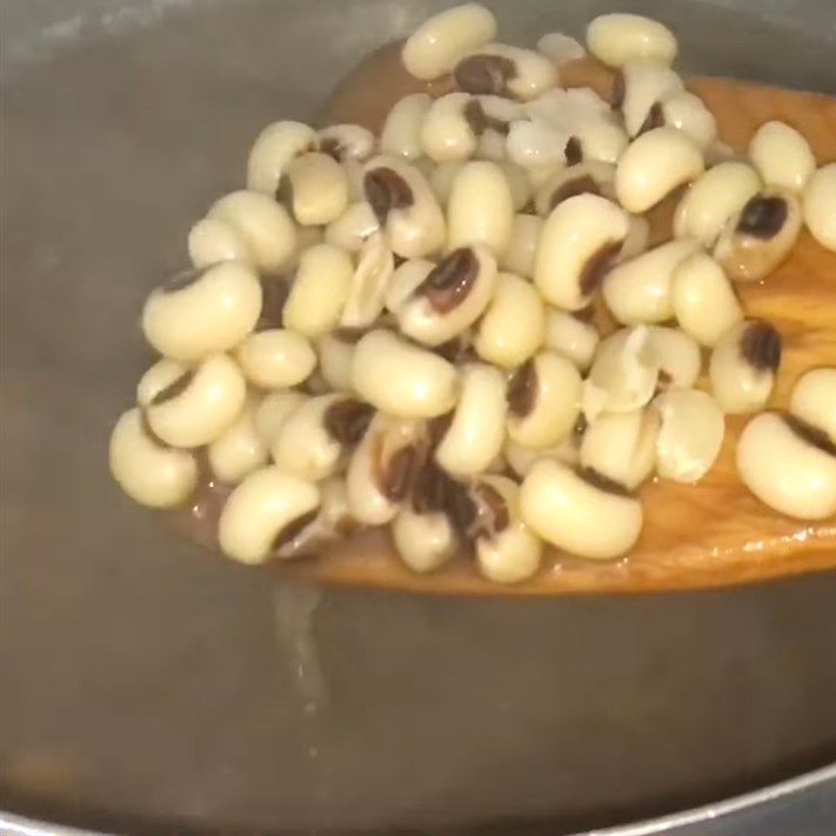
Check the length of the black-eyed pea at (579, 510). Answer: About 1.1 cm.
Ignore everything else; how wide is the black-eyed pea at (579, 510)? Answer: About 0.7 cm.
